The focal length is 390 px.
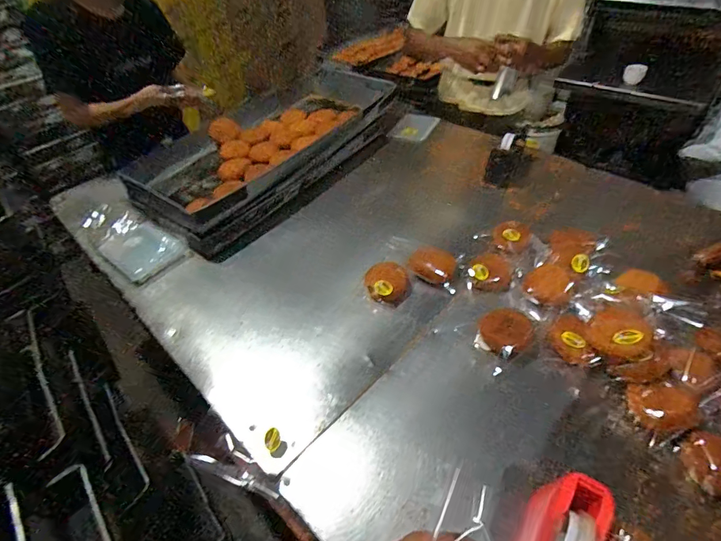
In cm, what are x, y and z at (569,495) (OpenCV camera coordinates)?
(26.5, 28.6, 49.7)

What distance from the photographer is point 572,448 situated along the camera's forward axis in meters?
0.639

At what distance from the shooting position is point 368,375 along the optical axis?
0.737 m

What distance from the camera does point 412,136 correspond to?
1.420 meters

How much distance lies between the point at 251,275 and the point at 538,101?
6.482 feet

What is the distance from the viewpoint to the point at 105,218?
3.319 ft

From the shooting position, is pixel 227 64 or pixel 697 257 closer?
pixel 697 257

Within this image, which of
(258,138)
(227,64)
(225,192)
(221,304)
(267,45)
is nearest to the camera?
(221,304)

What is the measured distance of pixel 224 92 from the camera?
6.213 ft

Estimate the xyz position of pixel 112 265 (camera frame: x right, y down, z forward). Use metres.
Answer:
(-0.621, -0.012, 0.979)

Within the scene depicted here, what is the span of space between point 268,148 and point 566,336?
0.964 m

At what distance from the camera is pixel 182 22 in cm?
169.3

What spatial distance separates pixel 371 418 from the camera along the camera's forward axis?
2.221 feet

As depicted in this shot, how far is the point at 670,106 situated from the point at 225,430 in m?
2.519

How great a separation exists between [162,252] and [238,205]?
0.708ft

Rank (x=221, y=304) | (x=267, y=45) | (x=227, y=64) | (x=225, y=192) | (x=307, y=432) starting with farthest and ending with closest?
(x=267, y=45) > (x=227, y=64) > (x=225, y=192) > (x=221, y=304) > (x=307, y=432)

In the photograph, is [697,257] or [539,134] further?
[539,134]

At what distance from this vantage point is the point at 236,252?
1.010m

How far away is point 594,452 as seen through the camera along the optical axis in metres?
0.632

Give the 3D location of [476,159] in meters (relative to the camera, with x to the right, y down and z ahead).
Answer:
(0.389, -0.373, 1.311)

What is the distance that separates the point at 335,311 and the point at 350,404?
219mm

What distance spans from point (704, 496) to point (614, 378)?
18.9 centimetres

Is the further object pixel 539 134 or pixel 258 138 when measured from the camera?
pixel 539 134
